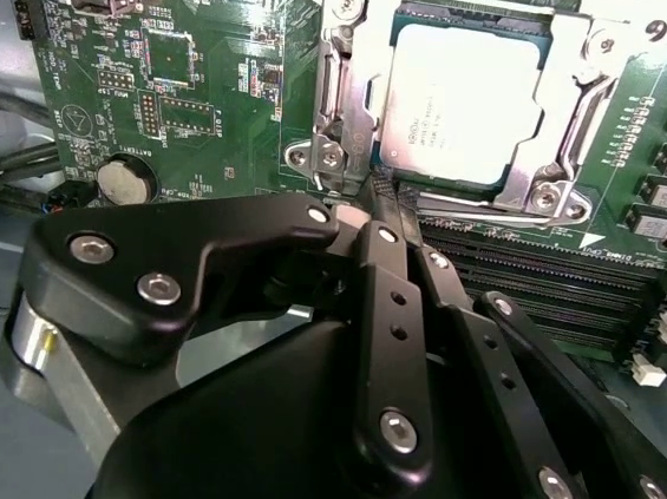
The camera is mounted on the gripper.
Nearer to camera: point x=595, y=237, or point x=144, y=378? point x=144, y=378
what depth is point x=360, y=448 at 6.1 cm
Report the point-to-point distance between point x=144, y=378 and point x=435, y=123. 10.4 cm
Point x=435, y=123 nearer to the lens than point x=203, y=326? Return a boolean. false
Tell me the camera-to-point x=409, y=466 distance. 6.0 cm
